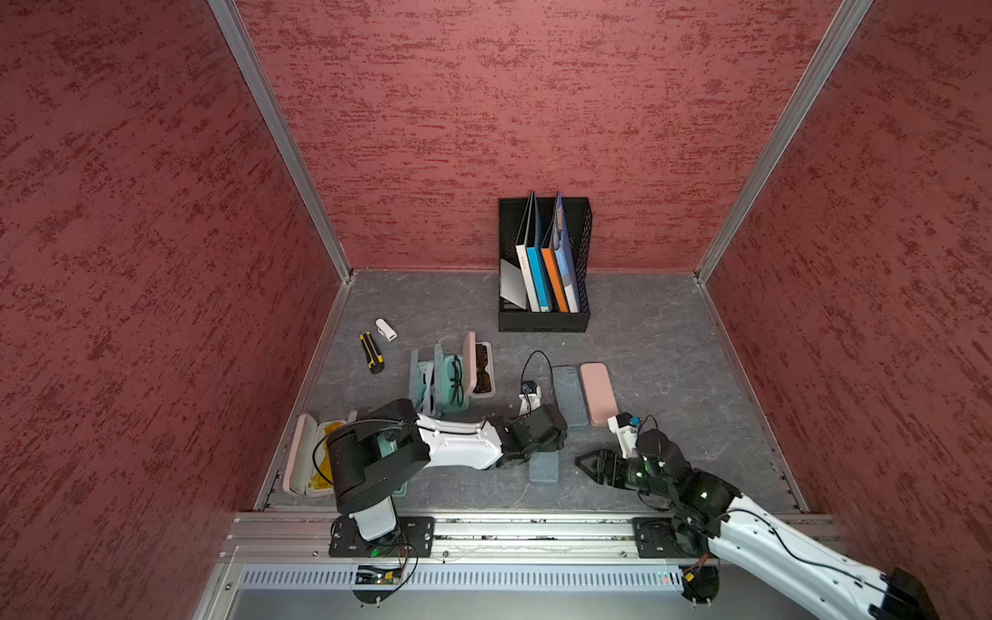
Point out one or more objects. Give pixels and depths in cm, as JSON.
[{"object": "small white cylinder", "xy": [383, 328], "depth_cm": 105.2}, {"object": "teal book", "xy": [544, 288], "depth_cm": 96.3}, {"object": "black mesh file holder", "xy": [510, 320], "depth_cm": 104.1}, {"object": "white grey book", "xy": [533, 300], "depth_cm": 100.0}, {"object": "pink case dark sunglasses", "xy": [478, 367], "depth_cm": 99.2}, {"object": "blue folder", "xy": [570, 284], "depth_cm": 94.6}]
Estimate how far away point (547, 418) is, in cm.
67.6
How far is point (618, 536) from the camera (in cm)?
77.0
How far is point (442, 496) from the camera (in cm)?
80.6
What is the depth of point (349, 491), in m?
0.440
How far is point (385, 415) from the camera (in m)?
0.488
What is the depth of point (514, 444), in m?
0.645
